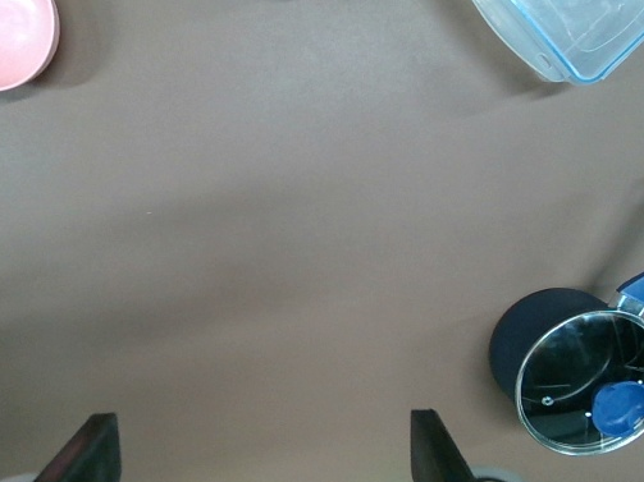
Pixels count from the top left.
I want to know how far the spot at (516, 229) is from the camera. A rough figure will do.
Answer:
Depth: 23 in.
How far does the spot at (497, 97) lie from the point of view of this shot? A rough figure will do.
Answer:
It's 21 in away.
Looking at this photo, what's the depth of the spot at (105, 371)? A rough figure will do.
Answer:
I'd say 23 in.
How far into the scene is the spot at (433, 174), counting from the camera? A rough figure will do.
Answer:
Roughly 22 in.
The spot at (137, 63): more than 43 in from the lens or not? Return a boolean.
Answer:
false
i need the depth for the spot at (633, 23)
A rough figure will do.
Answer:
I'd estimate 19 in.
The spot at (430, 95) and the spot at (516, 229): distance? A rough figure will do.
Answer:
I'd say 7 in.
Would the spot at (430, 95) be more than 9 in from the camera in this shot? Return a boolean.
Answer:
true
